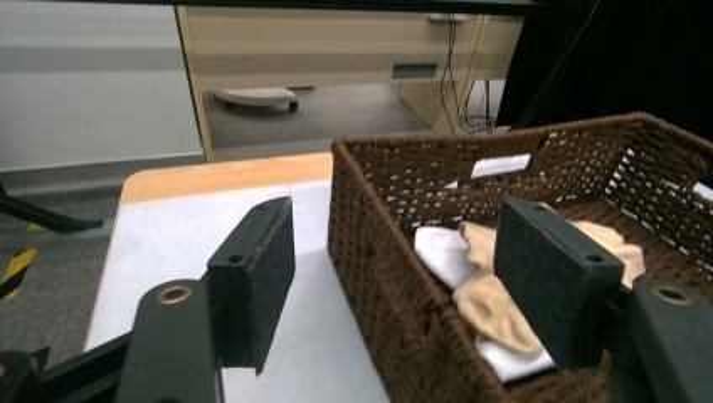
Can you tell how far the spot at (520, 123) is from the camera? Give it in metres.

approx. 1.563 m

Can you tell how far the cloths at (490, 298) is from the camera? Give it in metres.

approx. 0.293 m

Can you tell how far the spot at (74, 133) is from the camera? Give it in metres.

approx. 1.299 m

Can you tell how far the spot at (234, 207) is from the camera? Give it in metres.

approx. 0.411 m

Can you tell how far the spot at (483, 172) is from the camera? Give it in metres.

approx. 0.433 m

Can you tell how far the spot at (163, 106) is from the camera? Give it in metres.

approx. 1.342 m

